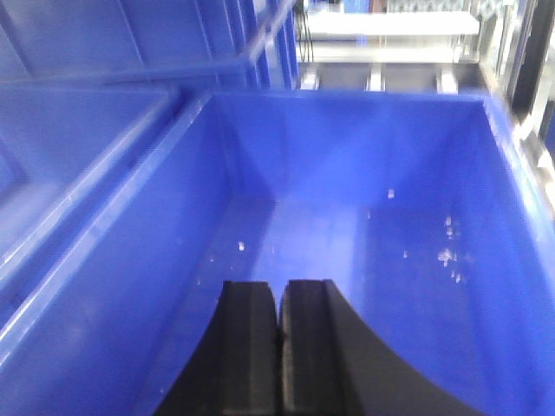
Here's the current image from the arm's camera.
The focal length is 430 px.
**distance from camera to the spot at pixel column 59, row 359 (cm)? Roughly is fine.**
30 centimetres

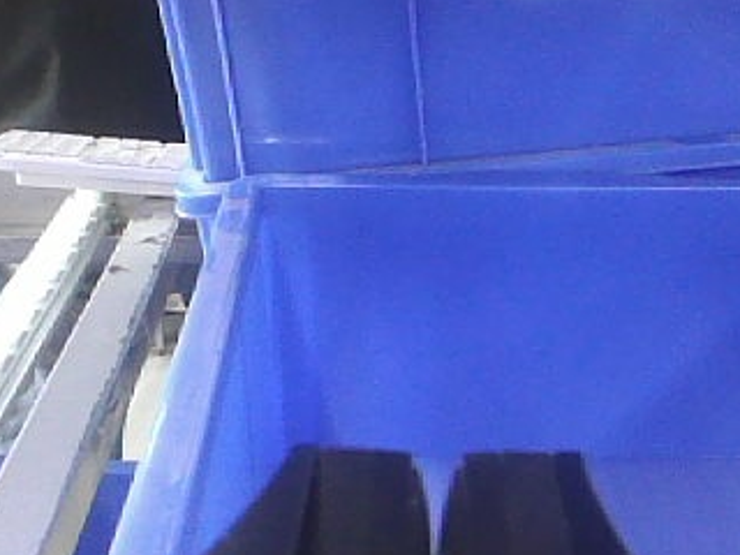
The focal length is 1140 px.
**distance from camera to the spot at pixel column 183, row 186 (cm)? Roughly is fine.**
61 centimetres

